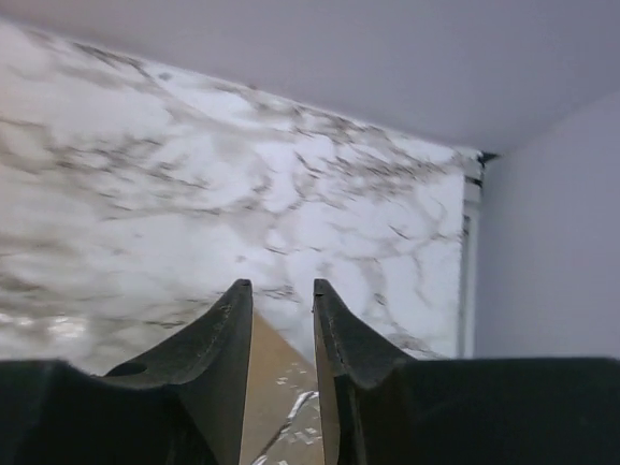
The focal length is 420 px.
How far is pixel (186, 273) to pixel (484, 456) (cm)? 34.7 centimetres
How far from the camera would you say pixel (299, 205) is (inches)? 15.8 inches
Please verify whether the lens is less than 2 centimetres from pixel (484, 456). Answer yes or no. no
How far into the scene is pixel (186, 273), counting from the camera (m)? 0.357 metres
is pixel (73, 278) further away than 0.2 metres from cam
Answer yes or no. yes
